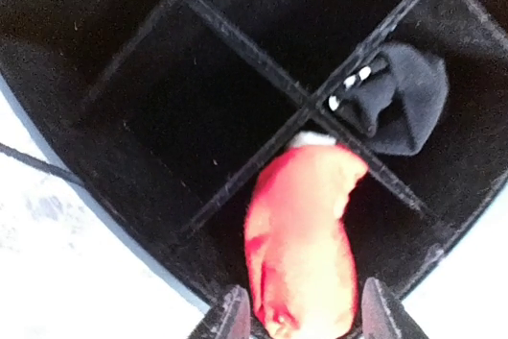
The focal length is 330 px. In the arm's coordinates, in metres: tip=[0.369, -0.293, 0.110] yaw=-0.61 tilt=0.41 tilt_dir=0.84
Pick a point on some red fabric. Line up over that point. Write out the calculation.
Red fabric: pixel (301, 266)
Spot straight below the gripper: (301, 258)
Error right in the picture ~ 0.000 m
Error up in the picture ~ -0.003 m
Picture right, in the arm's axes = (cos(yaw), sin(yaw)) = (cos(-0.61), sin(-0.61)) = (0.820, -0.573)
Picture up, in the arm's axes = (-sin(yaw), cos(yaw)) = (0.573, 0.820)
Move = error right * picture right + error up * picture up = 0.000 * (0.820, -0.573) + (-0.003) * (0.573, 0.820) = (-0.002, -0.002) m
Target = tip + move = (0.369, -0.293) + (-0.002, -0.002) = (0.367, -0.295) m
Length of the move = sqrt((-0.002)**2 + (-0.002)**2) = 0.003 m
Lined up to begin with (within 0.02 m)? 0.003 < 0.02, so yes
